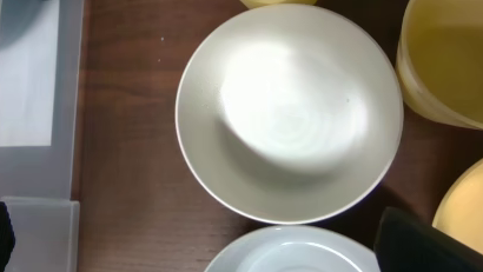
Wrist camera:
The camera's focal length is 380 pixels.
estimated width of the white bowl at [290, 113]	11.8 cm.
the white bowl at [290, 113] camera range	24.6 cm.
